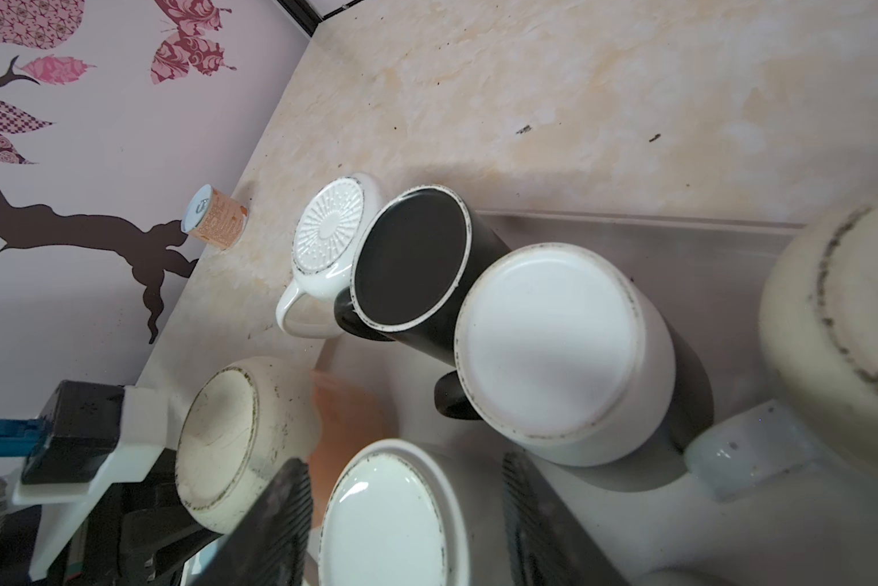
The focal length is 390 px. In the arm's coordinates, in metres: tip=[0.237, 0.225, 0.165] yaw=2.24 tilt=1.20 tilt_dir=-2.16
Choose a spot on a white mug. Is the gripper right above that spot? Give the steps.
White mug: pixel (386, 529)
Going straight down, the gripper lands at: (583, 511)
Offset right in the image ≈ -0.060 m
Offset up in the image ≈ -0.007 m
Image right, in the arm's axes = (cos(yaw), sin(yaw)) = (cos(2.24), sin(2.24)) = (-0.620, 0.784)
Image up, in the arm's axes = (-sin(yaw), cos(yaw)) = (-0.784, -0.620)
Move = offset right × image right + offset up × image up = -0.060 × (-0.620, 0.784) + (-0.007) × (-0.784, -0.620) = (0.043, -0.043) m
Target = tip + move = (0.237, 0.225) + (0.043, -0.043) = (0.280, 0.182) m
Length of the move = √(0.043² + (-0.043)²) = 0.061 m
Lined up (within 0.02 m)? 0.061 ≥ 0.02, so no
